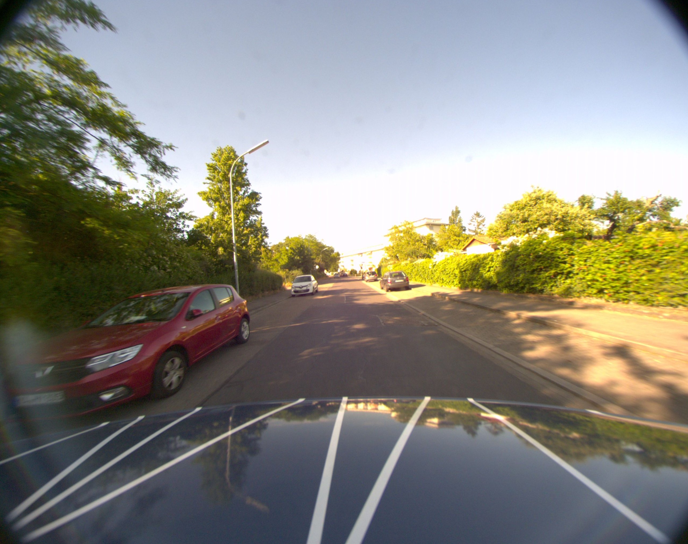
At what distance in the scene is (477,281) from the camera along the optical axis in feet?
39.2

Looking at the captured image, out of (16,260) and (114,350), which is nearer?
(114,350)

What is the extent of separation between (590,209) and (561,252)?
23.1 ft

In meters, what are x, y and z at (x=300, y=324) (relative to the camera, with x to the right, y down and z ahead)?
(-1.47, 1.78, 8.17)

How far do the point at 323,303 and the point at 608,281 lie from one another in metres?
10.9

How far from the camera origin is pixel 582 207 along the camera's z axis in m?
11.7

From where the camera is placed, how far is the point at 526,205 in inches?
442

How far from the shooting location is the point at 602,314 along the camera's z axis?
620cm

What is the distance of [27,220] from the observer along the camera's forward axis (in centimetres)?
672

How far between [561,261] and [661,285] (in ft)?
7.46

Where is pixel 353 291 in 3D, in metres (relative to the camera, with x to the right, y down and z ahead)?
(0.75, 1.60, 19.39)

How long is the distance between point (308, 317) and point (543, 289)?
27.1 feet

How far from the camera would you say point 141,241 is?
5.63 meters

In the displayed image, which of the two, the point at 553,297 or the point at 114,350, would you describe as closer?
the point at 114,350

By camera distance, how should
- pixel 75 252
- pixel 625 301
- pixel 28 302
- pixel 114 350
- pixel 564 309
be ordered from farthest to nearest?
pixel 75 252
pixel 564 309
pixel 625 301
pixel 28 302
pixel 114 350

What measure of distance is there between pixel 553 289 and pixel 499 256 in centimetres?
274

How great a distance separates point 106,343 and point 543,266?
35.2 ft

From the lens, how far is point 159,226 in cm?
1021

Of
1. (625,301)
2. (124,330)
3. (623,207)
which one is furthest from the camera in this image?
(623,207)

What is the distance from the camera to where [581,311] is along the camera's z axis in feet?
22.0

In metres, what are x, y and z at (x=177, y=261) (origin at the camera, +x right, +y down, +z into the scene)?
(-7.10, -0.42, 10.45)

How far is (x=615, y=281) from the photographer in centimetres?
597

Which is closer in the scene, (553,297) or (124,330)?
(124,330)
